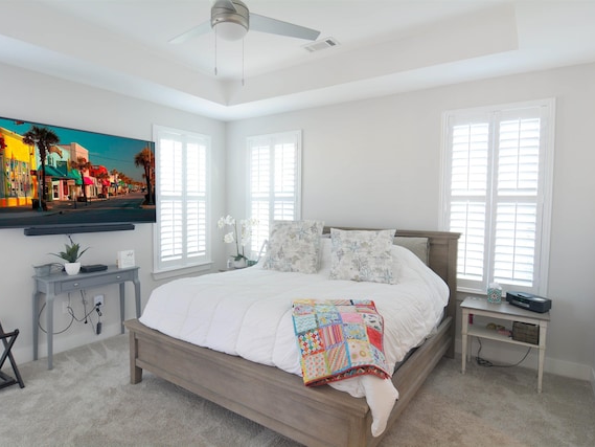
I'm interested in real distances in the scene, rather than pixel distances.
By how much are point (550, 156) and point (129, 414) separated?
3.78 meters

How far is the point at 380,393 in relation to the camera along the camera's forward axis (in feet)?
5.61

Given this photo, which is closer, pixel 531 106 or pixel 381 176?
pixel 531 106

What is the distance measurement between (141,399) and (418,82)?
352cm

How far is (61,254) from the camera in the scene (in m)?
3.22

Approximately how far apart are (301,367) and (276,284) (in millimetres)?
1055

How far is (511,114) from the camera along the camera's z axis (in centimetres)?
319

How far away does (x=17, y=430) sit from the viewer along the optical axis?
7.23 ft

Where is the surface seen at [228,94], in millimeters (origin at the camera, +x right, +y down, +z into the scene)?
(-820, -1524, 4253)

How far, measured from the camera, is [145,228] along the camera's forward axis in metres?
4.11

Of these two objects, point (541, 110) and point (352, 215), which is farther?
point (352, 215)

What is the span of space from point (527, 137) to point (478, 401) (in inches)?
86.2

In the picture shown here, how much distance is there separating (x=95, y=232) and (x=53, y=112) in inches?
46.8

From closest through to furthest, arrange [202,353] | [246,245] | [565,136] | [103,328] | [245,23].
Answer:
[245,23] → [202,353] → [565,136] → [103,328] → [246,245]

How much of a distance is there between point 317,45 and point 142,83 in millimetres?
1703

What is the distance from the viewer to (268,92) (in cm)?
394

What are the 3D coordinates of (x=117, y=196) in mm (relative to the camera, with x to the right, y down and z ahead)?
(-1876, -283, 3720)

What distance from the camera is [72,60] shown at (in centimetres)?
288

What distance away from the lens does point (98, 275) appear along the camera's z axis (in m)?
3.29

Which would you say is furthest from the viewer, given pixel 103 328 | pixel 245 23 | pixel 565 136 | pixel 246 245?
pixel 246 245

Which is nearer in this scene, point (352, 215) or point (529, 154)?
point (529, 154)

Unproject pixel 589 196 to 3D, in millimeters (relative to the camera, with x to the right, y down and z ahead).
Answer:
(2348, -219, 2937)

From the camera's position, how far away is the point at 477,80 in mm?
3328
